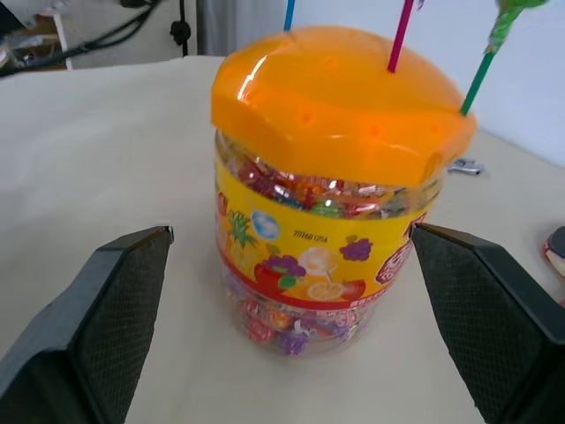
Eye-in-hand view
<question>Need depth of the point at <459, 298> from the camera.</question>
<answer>7.7 centimeters</answer>
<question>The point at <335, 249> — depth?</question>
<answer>16.9 centimeters</answer>
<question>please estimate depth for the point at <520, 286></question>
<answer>6.4 centimeters</answer>
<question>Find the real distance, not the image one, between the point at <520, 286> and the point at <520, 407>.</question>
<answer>2.1 centimeters</answer>
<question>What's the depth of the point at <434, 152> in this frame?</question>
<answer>13.6 centimeters</answer>
